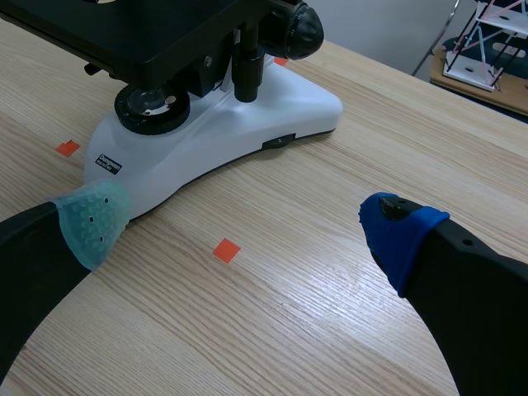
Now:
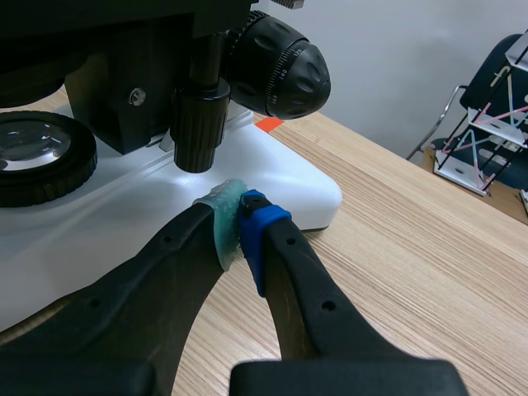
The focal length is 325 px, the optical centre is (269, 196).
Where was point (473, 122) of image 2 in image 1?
[479, 18]
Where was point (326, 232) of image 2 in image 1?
[334, 133]
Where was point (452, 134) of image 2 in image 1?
[462, 33]
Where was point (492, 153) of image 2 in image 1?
[504, 46]
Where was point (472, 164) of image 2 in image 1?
[481, 61]
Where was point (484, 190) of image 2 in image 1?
[493, 86]
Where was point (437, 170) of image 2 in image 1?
[446, 72]
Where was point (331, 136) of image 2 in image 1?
[335, 59]
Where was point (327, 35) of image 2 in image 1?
out of view
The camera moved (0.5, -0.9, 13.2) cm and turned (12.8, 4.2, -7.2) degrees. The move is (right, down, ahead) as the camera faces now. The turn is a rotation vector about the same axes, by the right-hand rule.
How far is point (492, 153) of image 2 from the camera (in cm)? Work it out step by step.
Same point in image 1: (504, 46)
Lens distortion: small
With the camera's turn undone = (504, 46) rotated by (-12.8, -4.2, 7.2) degrees = (467, 157)
Shift in x = 467 - 492 = -25 px
Pixels from centre = 467 - 269 = 198 px
Depth = (focal length * move right - pixels from centre * move ahead) / shift = (325 * 0.5 - 198 * 13.2) / (-25) = (162.5 - 2613.6) / (-25) = -2451.1 / (-25) = 98.0 cm
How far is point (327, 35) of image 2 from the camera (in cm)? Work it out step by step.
Same point in image 1: out of view, so can't triangulate
Estimated depth ~ 114.6 cm
